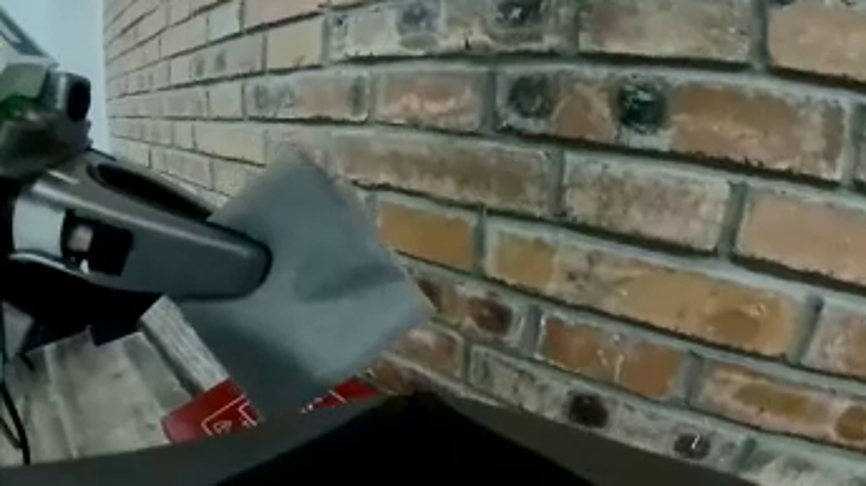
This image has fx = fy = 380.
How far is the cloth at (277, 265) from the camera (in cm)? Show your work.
Real size ≈ 9.9 cm
Edge pixels: (230, 203), (358, 371)
Apparent size = √((358 − 230)² + (371 − 203)²) = 211 px
Distance from the camera = focal length × real size / apparent size = 380 × 9.9 / 211 = 17.8 cm
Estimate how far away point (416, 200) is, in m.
0.344
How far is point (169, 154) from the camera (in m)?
0.705
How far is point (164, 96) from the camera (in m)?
0.679
